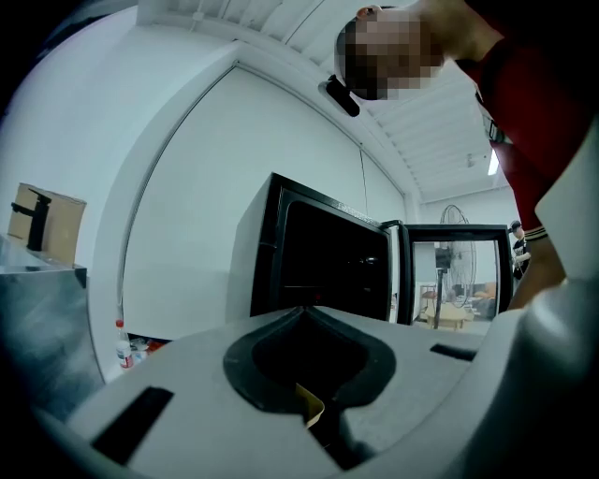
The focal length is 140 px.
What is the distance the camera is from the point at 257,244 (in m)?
0.186

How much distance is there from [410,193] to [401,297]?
346.3 cm

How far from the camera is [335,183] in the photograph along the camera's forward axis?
4.081 feet

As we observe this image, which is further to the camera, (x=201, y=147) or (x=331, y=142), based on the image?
(x=331, y=142)

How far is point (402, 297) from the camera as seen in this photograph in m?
0.299

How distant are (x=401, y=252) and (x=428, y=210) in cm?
415.9

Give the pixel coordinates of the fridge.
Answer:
(324, 267)

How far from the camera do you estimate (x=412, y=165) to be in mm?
2218

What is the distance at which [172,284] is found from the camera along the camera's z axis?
1.602 ft

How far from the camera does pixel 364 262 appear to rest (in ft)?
1.289

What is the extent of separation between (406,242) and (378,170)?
2.269 meters

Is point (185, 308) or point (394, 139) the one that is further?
point (394, 139)

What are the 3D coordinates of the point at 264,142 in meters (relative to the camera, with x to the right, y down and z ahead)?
(-0.251, -0.674, 0.859)

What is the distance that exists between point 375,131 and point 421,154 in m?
1.173

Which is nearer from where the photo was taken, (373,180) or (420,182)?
(373,180)

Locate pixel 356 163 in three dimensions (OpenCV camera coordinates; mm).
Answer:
(693, -945, 1570)

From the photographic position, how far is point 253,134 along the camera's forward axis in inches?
32.02

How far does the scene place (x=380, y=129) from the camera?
165.2 cm
